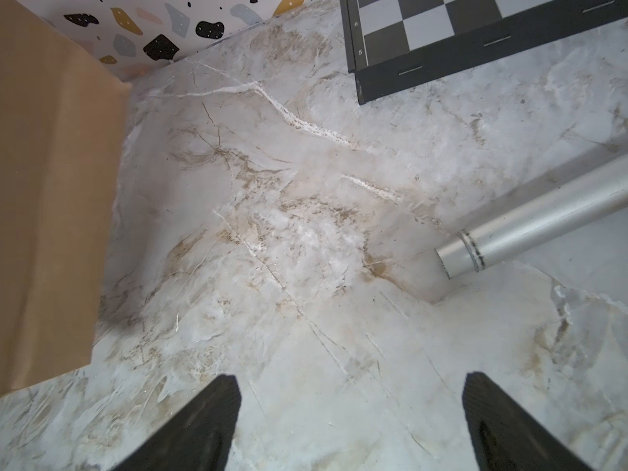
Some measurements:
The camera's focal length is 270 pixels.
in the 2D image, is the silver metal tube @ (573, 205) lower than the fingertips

no

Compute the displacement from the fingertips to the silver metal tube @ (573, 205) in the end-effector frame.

14.6 cm right, 2.6 cm up, 10.5 cm forward

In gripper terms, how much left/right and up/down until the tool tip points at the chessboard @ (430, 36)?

7.0 cm right, 13.2 cm up

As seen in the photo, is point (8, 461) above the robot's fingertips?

no

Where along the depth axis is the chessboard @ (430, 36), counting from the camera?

24.3 cm

